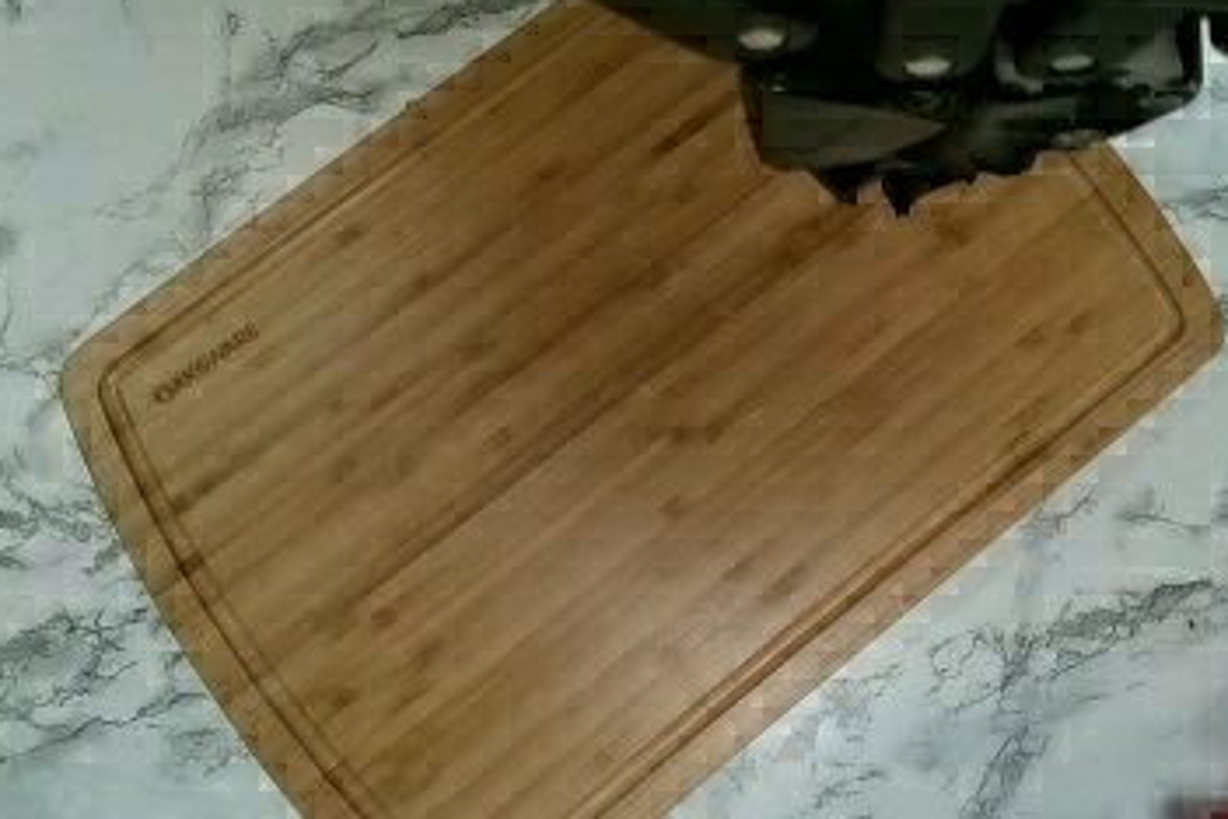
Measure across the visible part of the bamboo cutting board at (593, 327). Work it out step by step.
True size ≈ 29.5 cm
Edges: (425, 98), (838, 663)
Apparent size = √((838 - 425)² + (663 - 98)²) = 700 px
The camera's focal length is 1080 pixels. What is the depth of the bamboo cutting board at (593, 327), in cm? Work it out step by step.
Depth = focal length · true size / apparent size = 1080 · 29.5 / 700 = 45.5 cm
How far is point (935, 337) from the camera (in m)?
0.442
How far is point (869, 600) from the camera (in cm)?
42.8
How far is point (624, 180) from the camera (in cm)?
45.9
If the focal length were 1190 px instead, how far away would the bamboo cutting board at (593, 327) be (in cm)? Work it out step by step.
Depth = focal length · true size / apparent size = 1190 · 29.5 / 700 = 50.1 cm
